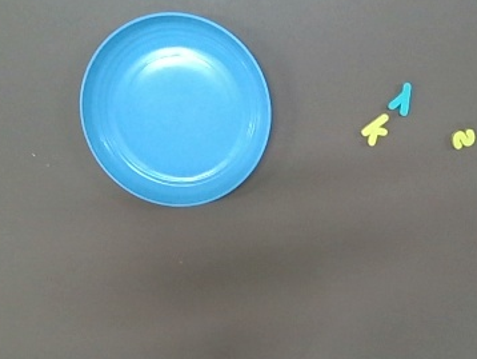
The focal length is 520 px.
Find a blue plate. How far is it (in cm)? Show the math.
Position in the image: (175, 110)
Opposite edges: (105, 39), (246, 179)
Size in pixels = sqrt((246 - 105)**2 + (179 - 39)**2) = 199 px
True size ~ 20.0 cm
Depth = focal length * true size / size in pixels = 520 * 20.0 / 199 = 52.3 cm
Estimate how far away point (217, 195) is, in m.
0.566
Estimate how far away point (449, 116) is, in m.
0.568
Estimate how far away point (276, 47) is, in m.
0.539
